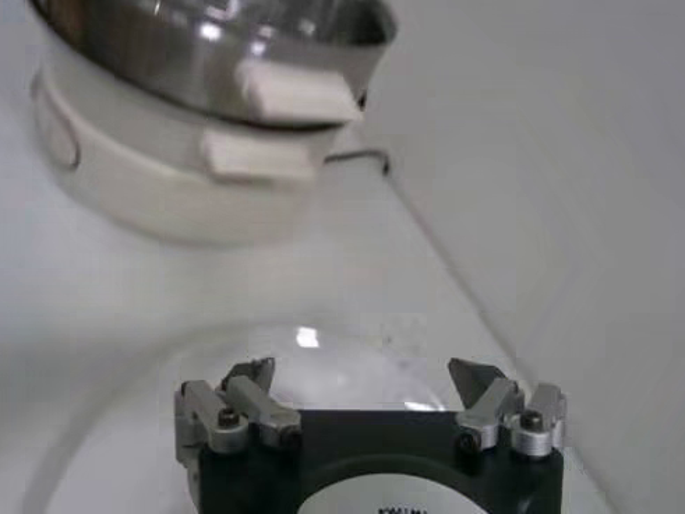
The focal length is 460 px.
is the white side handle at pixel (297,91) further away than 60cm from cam No
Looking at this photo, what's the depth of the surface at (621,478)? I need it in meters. About 0.421m
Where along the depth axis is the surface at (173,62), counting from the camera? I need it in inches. About 12.0in
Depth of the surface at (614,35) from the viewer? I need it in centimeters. About 39.8cm
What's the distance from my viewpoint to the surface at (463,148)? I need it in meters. About 0.565m
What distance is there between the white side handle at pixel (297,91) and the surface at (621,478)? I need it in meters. About 0.446m
